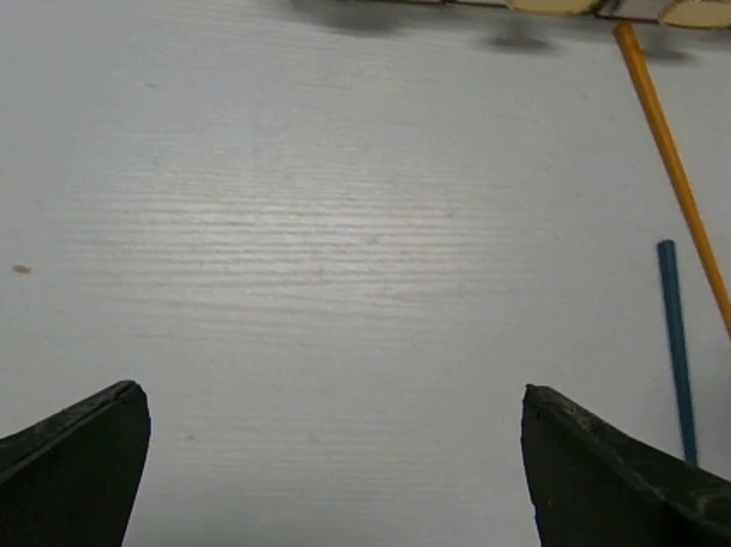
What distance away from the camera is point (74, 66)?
30.9 cm

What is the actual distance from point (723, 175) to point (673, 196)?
0.106ft

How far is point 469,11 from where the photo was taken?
0.348 m

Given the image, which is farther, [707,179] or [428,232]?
[707,179]

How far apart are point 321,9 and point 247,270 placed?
5.21 inches

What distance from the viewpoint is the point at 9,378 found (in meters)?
0.284

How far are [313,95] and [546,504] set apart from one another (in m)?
0.246

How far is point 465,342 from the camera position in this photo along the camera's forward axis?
0.323 metres

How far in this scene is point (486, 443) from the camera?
0.317 metres

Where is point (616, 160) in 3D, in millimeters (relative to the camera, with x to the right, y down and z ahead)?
(129, -58, 351)

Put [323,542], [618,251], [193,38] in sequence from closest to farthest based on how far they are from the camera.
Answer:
1. [323,542]
2. [193,38]
3. [618,251]

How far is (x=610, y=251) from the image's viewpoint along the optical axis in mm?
343

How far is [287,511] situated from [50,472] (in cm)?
21.0

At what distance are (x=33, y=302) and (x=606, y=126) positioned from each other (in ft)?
0.950

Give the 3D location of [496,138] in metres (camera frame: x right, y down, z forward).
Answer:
(0.065, -0.067, 0.341)

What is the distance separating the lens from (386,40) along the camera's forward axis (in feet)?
1.109

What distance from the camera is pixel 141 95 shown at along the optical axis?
0.313 meters

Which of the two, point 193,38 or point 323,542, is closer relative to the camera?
point 323,542

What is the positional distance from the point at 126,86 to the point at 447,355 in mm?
194

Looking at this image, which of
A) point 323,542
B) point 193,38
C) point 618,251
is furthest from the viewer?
point 618,251

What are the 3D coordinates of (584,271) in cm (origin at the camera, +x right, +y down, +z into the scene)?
(10.9, 0.0, 33.9)

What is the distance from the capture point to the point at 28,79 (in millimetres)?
304
